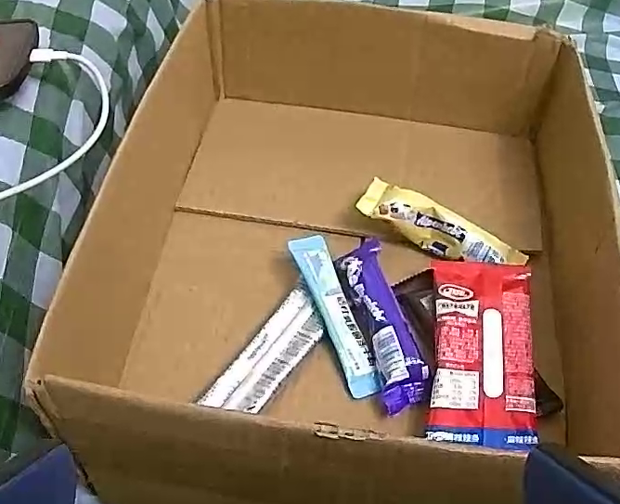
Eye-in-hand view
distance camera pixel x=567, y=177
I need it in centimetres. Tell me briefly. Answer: In camera coordinates, pixel x=567, y=177 has a depth of 44.9 centimetres.
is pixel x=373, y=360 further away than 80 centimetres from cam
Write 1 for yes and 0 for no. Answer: 0
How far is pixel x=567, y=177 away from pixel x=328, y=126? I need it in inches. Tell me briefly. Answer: The distance from pixel x=567, y=177 to pixel x=328, y=126 is 7.8 inches.
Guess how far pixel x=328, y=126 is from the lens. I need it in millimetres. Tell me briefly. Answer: The distance from the camera to pixel x=328, y=126 is 550 millimetres.
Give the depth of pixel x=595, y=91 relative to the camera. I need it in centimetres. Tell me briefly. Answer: The distance from the camera to pixel x=595, y=91 is 63.9 centimetres.
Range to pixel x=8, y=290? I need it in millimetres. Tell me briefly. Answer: Seen from the camera, pixel x=8, y=290 lies at a depth of 342 millimetres.
